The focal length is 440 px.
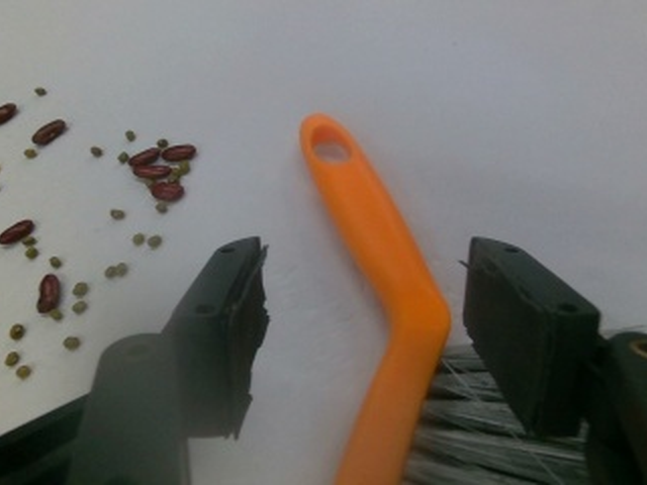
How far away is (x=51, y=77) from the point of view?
0.252 m

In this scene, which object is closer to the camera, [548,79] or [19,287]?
[19,287]

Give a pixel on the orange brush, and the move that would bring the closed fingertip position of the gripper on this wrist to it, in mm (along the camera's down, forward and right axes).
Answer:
[409, 302], offset (13, 33, 19)

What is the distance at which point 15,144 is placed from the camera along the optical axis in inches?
8.74

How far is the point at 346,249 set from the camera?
0.171 metres

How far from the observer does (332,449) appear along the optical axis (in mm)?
133

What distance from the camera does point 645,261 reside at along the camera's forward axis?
158 millimetres

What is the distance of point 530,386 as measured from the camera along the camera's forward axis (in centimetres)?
7.1

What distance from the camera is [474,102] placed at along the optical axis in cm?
21.1

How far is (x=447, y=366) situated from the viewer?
12.8 centimetres

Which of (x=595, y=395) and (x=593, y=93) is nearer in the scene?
(x=595, y=395)

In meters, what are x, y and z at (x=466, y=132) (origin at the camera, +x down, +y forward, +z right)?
(-0.050, 0.201, 0.065)

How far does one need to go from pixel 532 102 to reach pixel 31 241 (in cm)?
23.4

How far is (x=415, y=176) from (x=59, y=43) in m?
0.240

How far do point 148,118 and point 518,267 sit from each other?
20.2 cm

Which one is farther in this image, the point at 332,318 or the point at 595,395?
the point at 332,318

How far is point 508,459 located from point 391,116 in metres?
0.157

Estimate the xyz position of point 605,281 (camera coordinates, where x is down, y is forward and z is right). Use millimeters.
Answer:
(14, 155, 100)
